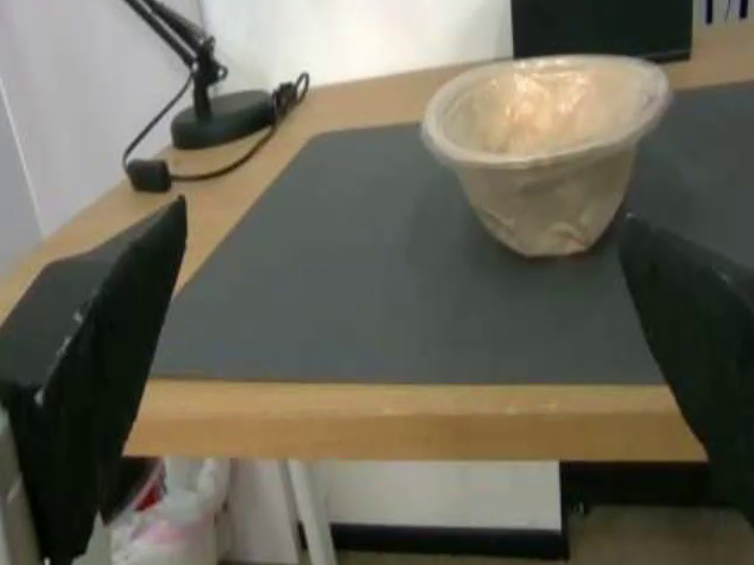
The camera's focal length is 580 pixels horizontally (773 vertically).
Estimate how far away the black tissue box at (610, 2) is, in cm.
63.2
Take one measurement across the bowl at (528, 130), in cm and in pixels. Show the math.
Actual size ~ 13.5 cm
Edges: (440, 88), (628, 178)
Apparent size = sqrt((628 - 440)**2 + (178 - 88)**2) = 208 px
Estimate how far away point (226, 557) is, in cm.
128.1
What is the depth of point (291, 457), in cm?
31.7
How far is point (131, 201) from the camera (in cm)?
63.6
